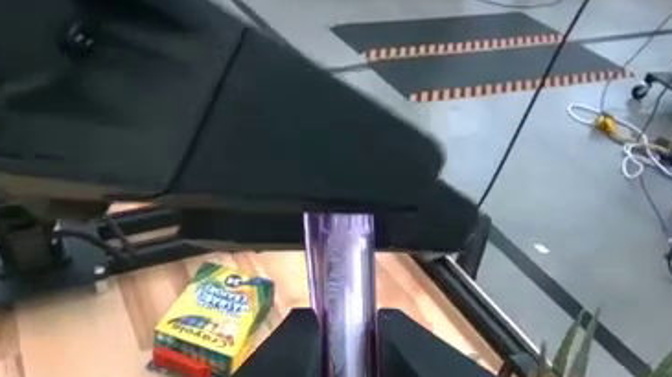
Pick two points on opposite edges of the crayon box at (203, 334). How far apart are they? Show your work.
Actual size ≈ 11.1 cm
Edge pixels: (180, 375), (240, 273)
Apparent size = √((240 − 180)² + (375 − 273)²) = 118 px
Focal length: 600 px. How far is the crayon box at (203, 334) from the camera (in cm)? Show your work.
Depth = focal length × actual size / apparent size = 600 × 11.1 / 118 = 56.4 cm
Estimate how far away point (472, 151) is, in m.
2.658
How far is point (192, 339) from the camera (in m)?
0.498
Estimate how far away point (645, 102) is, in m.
3.156
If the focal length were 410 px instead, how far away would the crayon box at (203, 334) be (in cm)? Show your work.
Depth = focal length × actual size / apparent size = 410 × 11.1 / 118 = 38.6 cm
